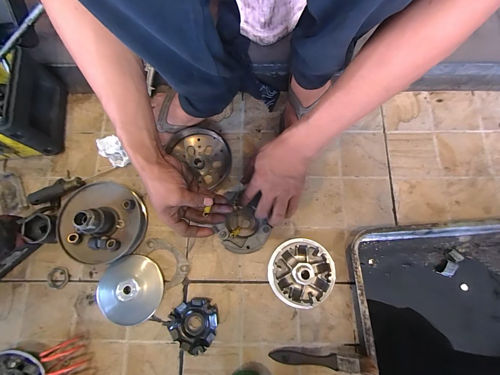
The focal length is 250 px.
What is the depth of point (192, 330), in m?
0.421
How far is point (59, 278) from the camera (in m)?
0.459
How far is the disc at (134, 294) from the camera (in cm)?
44.6
